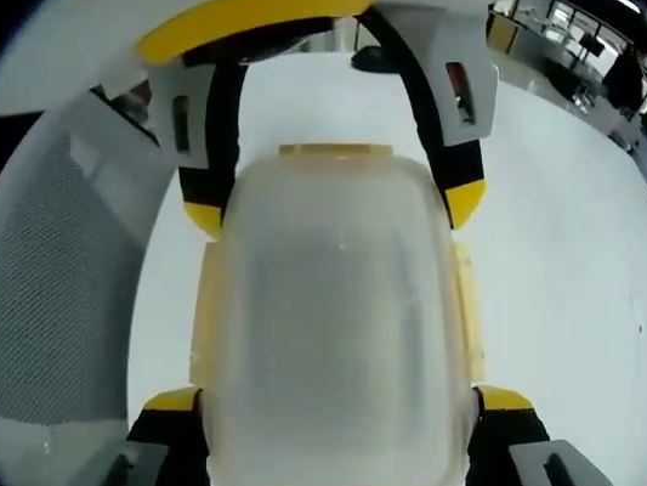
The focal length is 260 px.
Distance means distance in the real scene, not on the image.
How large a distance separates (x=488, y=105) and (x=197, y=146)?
108 millimetres

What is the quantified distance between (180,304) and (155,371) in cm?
5.8

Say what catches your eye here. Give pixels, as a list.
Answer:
- container (330, 334)
- chair (41, 286)

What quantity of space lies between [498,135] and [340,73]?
23.5cm

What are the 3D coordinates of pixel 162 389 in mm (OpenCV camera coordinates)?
(-123, 105, 141)

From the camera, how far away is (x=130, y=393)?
13.8cm

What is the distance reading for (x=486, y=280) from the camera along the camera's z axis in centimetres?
17.1

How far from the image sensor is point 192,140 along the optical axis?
0.287ft

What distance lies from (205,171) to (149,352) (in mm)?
152

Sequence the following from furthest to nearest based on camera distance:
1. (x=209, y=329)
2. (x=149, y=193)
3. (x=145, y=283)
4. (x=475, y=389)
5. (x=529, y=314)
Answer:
(x=149, y=193) → (x=145, y=283) → (x=529, y=314) → (x=209, y=329) → (x=475, y=389)

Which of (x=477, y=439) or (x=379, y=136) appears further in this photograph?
(x=379, y=136)

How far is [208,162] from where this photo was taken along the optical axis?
0.315ft

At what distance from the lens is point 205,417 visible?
0.094 metres

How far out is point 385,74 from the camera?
12.60 inches

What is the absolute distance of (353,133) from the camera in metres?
0.248

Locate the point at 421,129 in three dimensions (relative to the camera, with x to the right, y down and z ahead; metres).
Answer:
(0.036, -0.043, 0.085)

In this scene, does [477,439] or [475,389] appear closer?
[477,439]

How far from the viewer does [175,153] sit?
92 mm
